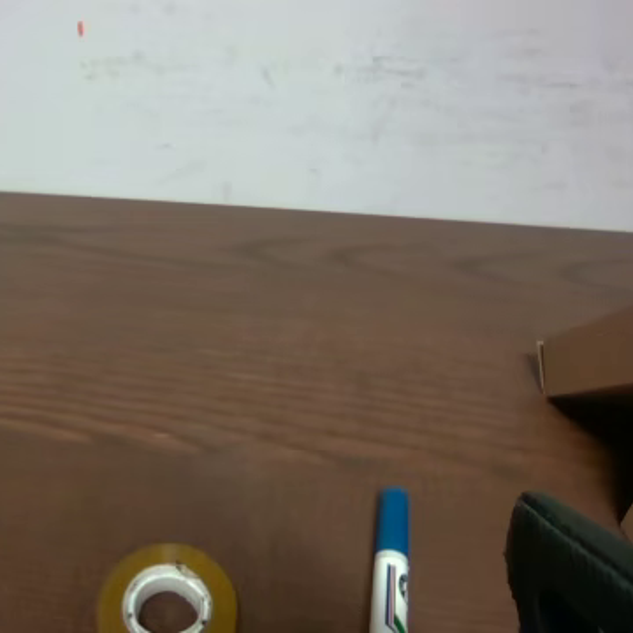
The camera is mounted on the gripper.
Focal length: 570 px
Reading the photo left to right like a line of English text, do you come to the tape roll before or after the photo's centre?
before
If this photo were placed immediately to the left of another photo, would the tape roll be closer to the join than to this photo's outer edge?
no
